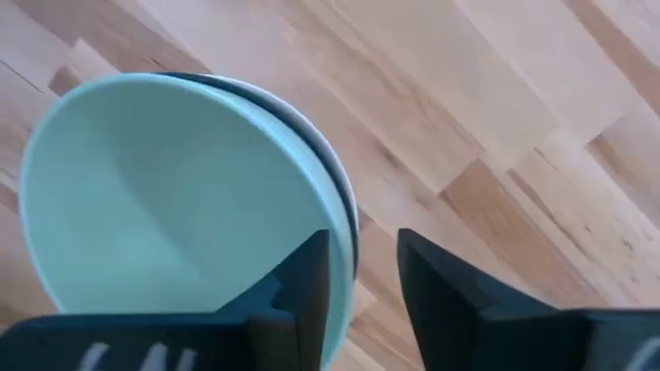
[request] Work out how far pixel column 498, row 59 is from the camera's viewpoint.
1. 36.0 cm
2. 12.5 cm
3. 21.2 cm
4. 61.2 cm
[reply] 3.
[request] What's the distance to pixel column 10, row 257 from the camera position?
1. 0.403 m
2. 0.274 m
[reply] 2.
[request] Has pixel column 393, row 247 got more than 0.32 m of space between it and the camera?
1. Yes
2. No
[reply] 2.
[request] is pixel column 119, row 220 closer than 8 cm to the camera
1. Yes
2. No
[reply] 2.
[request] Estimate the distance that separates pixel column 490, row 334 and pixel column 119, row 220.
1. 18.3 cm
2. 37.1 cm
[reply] 1.
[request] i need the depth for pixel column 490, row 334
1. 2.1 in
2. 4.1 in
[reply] 1.
